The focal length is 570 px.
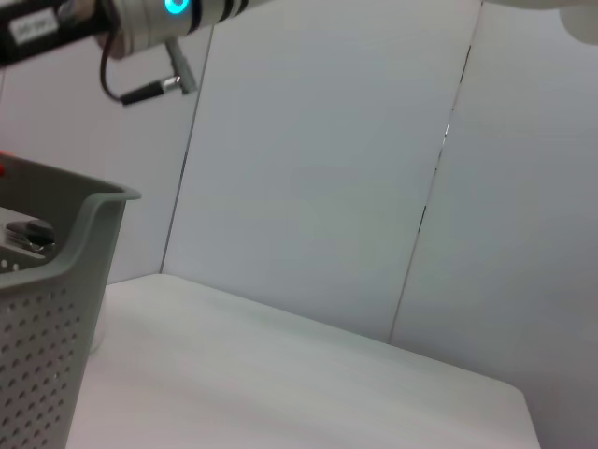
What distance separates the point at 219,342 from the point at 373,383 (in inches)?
7.55

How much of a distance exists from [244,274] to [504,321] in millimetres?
405

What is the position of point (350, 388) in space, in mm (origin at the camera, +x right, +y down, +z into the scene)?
(66, 183, 652)

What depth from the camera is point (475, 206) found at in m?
0.844

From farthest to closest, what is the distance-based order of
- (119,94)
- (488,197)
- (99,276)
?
(488,197)
(119,94)
(99,276)

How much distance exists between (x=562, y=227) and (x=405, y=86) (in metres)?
0.302

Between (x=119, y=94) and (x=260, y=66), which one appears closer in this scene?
(x=119, y=94)

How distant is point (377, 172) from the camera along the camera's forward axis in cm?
86.9

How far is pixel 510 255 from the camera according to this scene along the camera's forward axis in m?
0.838

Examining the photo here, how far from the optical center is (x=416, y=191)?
2.824 feet

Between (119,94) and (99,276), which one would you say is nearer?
(99,276)

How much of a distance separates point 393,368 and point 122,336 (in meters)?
0.353

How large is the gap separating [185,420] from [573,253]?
23.79 inches

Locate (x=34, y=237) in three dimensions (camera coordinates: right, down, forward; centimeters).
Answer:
(-23.2, 0.8, 51.4)

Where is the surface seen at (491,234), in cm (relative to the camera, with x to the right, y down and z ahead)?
(29.3, 0.9, 84.2)

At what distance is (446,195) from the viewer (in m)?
0.852

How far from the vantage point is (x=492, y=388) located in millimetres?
784

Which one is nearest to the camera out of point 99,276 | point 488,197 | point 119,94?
point 99,276

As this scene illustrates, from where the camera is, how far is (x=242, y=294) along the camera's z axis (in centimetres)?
93.4

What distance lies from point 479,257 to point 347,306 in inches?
8.43

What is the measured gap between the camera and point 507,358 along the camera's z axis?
33.48 inches

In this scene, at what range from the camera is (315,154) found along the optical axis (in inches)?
34.78

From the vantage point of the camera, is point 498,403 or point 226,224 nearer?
point 498,403
